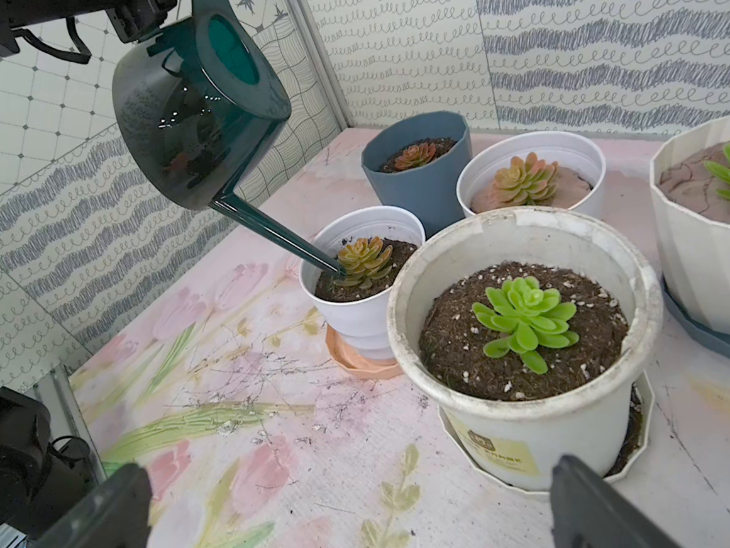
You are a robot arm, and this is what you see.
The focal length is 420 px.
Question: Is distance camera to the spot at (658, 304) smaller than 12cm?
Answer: no

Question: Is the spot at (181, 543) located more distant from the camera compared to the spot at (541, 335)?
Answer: yes

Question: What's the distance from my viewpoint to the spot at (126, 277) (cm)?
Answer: Roughly 74.5cm from the viewpoint.

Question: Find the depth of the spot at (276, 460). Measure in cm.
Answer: 43.6cm.

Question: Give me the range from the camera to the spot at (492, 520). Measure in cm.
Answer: Looks like 33.8cm.

